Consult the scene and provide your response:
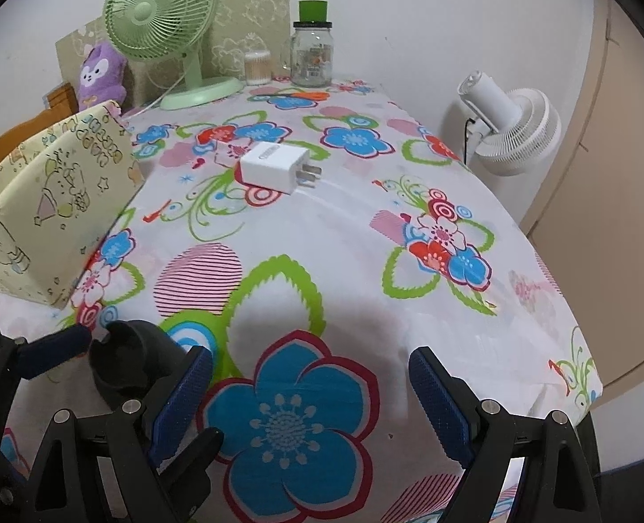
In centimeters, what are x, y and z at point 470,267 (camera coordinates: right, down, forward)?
(10.4, 0.3, 17.1)

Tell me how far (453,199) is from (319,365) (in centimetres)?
18.8

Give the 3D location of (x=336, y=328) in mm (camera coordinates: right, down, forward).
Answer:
(8, 35, 138)

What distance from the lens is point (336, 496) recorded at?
0.08 m

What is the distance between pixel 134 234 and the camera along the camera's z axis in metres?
0.18

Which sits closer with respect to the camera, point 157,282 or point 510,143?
point 157,282

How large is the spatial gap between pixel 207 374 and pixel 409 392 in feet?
0.31

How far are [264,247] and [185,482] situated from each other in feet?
0.46

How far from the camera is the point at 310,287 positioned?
15.4cm

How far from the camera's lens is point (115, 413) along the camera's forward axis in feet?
0.18

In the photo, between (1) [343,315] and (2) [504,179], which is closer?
(1) [343,315]

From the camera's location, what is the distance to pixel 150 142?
0.970 feet

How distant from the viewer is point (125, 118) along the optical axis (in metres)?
0.41

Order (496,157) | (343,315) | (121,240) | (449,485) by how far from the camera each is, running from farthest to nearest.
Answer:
(496,157), (121,240), (343,315), (449,485)

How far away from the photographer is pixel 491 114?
497mm

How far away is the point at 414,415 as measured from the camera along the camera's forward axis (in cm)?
10.9

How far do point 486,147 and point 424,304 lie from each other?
0.63m

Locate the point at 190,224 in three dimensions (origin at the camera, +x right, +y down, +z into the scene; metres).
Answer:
(-0.098, -0.029, 0.186)

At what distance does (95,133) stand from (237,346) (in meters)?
0.20

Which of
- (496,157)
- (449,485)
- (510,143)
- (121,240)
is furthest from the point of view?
(496,157)

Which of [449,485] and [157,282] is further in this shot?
[157,282]

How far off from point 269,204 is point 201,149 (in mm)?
134

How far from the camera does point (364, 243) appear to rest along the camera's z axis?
17.9cm
